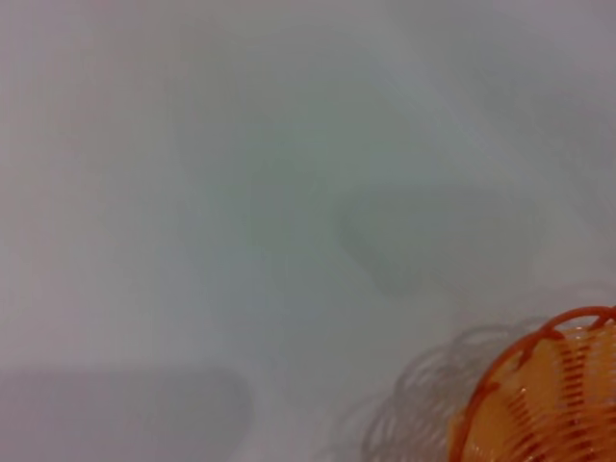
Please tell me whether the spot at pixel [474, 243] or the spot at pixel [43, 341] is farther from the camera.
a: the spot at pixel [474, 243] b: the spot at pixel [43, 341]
a
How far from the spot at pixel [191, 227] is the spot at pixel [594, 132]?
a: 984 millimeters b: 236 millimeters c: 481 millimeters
b
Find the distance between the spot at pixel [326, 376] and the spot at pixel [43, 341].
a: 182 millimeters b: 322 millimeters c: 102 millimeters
c
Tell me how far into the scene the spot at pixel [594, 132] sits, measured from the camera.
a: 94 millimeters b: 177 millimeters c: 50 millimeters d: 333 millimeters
d
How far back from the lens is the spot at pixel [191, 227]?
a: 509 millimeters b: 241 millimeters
b
